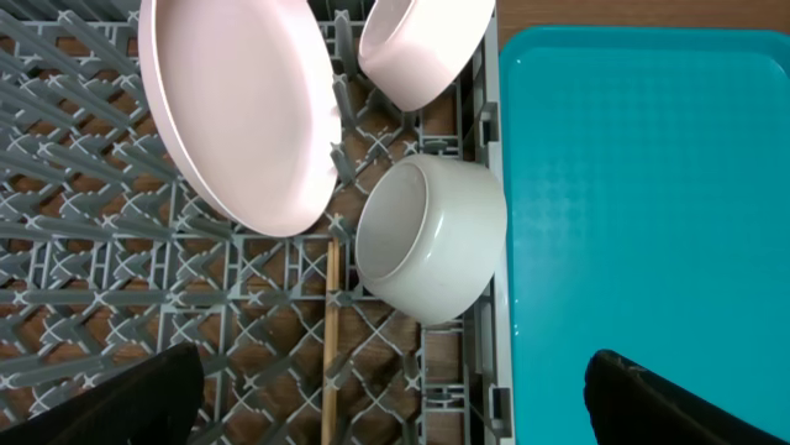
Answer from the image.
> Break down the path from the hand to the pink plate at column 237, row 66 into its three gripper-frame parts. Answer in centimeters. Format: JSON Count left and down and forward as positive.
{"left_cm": 10.3, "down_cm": -5.0, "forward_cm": 20.7}
